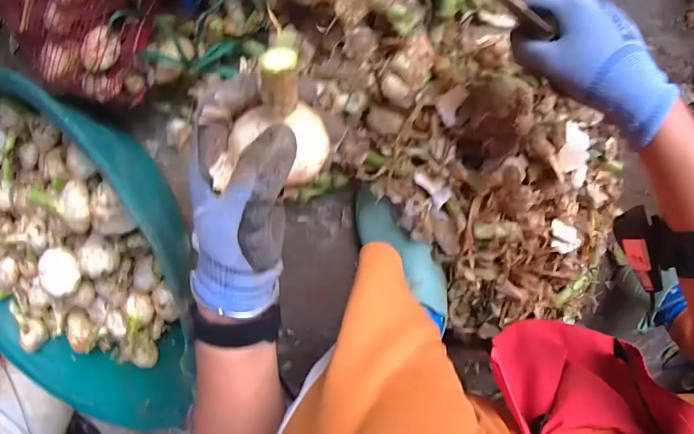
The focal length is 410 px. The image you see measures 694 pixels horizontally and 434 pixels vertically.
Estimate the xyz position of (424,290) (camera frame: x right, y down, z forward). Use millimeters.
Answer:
(84, 82, 440)

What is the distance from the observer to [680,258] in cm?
21.5

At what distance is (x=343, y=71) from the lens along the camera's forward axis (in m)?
0.396

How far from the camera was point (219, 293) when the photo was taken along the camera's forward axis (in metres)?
0.254

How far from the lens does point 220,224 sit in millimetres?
231

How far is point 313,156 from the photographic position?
240 millimetres

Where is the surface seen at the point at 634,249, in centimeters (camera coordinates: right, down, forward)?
(22.1, 2.8, 25.8)

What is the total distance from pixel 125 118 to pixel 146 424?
44.6 centimetres

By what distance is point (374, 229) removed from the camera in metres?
0.472

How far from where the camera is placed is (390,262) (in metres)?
0.352

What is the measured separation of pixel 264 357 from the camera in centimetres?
29.3

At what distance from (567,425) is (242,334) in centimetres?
28.0

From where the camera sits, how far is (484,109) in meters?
0.357

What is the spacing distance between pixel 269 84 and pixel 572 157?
325 millimetres

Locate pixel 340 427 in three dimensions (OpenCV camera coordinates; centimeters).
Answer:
(-0.7, 10.3, 18.2)
